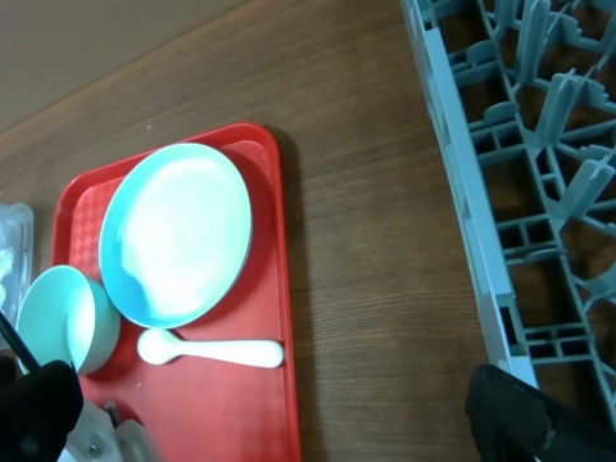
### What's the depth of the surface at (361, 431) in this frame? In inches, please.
~12.3 in

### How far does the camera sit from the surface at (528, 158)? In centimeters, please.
~30.2 cm

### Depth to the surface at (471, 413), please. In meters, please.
~0.098 m

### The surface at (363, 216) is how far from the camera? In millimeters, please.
~351 mm

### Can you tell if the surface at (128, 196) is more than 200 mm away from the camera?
Yes

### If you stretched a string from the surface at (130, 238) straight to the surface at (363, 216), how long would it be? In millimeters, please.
~255 mm

